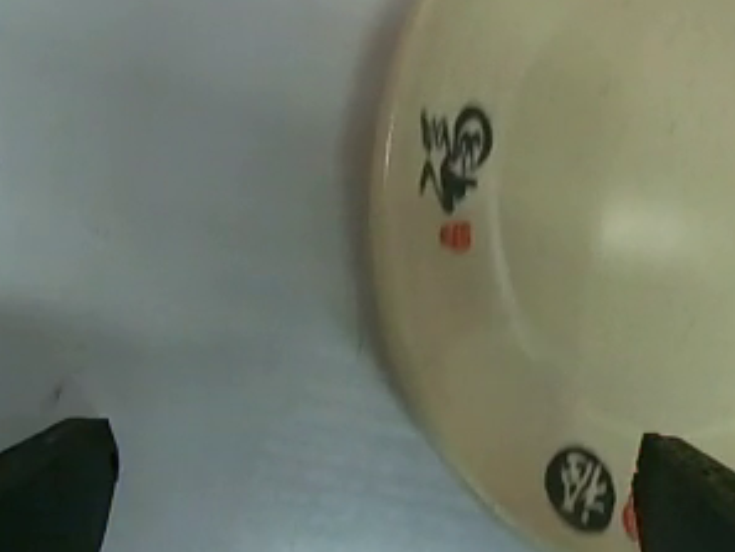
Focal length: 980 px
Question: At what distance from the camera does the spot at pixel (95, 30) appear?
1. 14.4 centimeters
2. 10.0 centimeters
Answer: 1. 14.4 centimeters

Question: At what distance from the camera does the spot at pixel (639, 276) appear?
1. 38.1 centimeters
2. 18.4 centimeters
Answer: 2. 18.4 centimeters

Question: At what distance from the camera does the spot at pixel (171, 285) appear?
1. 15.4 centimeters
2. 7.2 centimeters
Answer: 1. 15.4 centimeters

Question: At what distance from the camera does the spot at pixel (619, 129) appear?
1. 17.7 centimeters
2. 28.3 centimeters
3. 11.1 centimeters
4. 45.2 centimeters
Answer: 1. 17.7 centimeters

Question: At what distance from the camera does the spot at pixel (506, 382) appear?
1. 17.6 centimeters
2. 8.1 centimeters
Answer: 1. 17.6 centimeters

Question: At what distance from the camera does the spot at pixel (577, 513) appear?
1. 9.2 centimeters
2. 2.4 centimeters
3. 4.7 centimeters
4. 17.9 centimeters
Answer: 4. 17.9 centimeters

